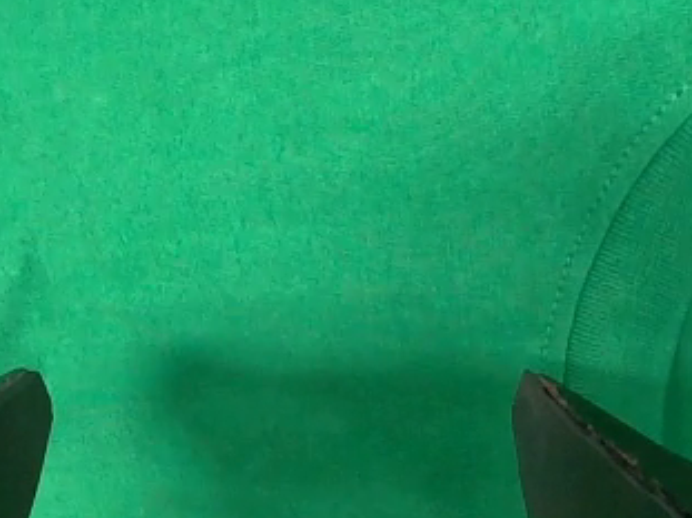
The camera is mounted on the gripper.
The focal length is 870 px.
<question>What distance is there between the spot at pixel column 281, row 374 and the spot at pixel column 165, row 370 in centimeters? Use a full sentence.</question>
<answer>The spot at pixel column 281, row 374 and the spot at pixel column 165, row 370 are 2.5 cm apart.</answer>
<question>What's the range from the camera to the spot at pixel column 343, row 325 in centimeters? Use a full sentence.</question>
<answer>In camera coordinates, the spot at pixel column 343, row 325 has a depth of 16.5 cm.</answer>
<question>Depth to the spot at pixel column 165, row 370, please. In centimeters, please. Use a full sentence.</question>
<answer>The spot at pixel column 165, row 370 lies at roughly 17.8 cm from the camera.</answer>
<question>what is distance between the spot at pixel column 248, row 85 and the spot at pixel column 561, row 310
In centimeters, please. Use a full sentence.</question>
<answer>The direct distance between the spot at pixel column 248, row 85 and the spot at pixel column 561, row 310 works out to 7.1 cm.</answer>
